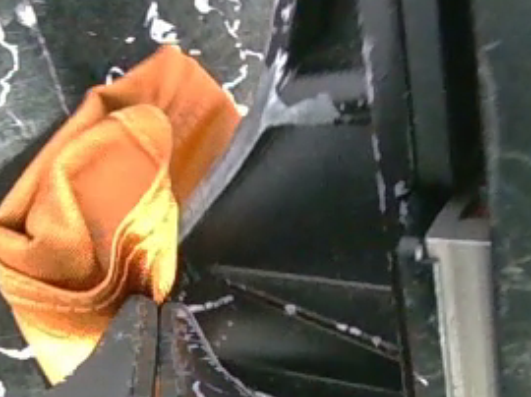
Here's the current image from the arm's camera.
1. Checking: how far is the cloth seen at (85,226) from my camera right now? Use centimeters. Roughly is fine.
17 centimeters
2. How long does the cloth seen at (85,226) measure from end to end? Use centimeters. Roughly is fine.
7 centimeters
